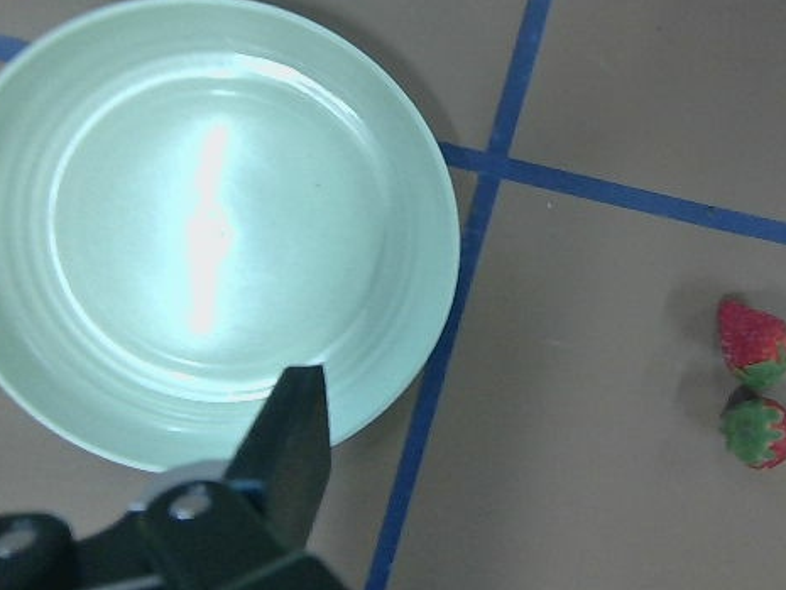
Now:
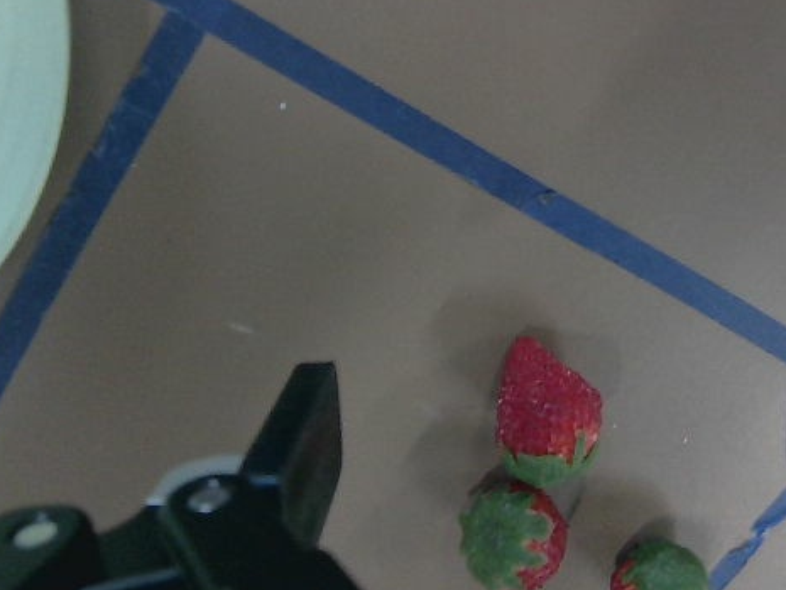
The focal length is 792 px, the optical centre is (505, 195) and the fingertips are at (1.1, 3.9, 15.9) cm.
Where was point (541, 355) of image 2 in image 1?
[739, 307]
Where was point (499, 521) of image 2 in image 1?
[746, 420]
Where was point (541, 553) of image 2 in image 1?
[780, 430]
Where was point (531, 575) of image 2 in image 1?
[779, 446]
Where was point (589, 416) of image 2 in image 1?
[781, 333]
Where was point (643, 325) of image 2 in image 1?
out of view
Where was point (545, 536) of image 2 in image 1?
[779, 419]
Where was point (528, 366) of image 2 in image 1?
[733, 315]
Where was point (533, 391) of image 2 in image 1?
[741, 328]
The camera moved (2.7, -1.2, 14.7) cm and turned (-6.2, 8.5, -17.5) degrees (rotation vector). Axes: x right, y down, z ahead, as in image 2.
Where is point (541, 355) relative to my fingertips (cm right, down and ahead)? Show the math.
In image 1: (739, 307)
Lens distortion: small
With the camera's turn undone = (739, 307) rotated by (6.2, -8.5, 17.5) degrees = (586, 265)
Disparity in y = 265 − 355 = -90 px
Pixels from centre = 265 − 195 = 70 px
Depth = (focal length × move down − pixels from centre × move ahead) / disparity = (792 × (-1.2) − 70 × 14.7) / (-90) = (-950.4 − 1029) / (-90) = -1979.4 / (-90) = 22.0 cm
Right of the camera = (x − centre x) × depth / focal length = (541 − 505) × 22.0 / 792 = 1.0 cm
Down from the camera = (y − centre y) × depth / focal length = (355 − 195) × 22.0 / 792 = 4.4 cm
Offset = (right, down, depth) − fingertips = (1.0, 4.4, 22.0) − (1.1, 3.9, 15.9) = (-0.1, 0.5, 6.1) cm
Between the fingers? no
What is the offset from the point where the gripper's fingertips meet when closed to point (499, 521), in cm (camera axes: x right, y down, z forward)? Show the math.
In image 1: (746, 420)
Lens distortion: small
With the camera's turn undone = (746, 420) rotated by (6.2, -8.5, 17.5) degrees = (558, 367)
Disparity in y = 367 − 521 = -154 px
Pixels from centre = 367 − 195 = 172 px
Depth = (focal length × move down − pixels from centre × move ahead) / disparity = (792 × (-1.2) − 172 × 14.7) / (-154) = (-950.4 − 2528.4) / (-154) = -3478.8 / (-154) = 22.6 cm
Right of the camera = (x − centre x) × depth / focal length = (499 − 505) × 22.6 / 792 = -0.2 cm
Down from the camera = (y − centre y) × depth / focal length = (521 − 195) × 22.6 / 792 = 9.3 cm
Offset = (right, down, depth) − fingertips = (-0.2, 9.3, 22.6) − (1.1, 3.9, 15.9) = (-1.3, 5.4, 6.7) cm
Between the fingers? no
